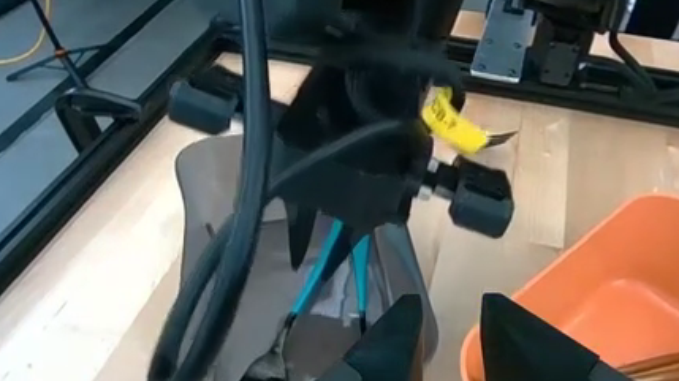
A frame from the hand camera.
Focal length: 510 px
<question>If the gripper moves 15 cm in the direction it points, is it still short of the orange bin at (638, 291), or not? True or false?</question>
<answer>True</answer>
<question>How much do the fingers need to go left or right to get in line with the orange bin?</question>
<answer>15.7 cm right</answer>
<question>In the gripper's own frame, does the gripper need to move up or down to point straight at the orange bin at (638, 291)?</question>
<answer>Down</answer>
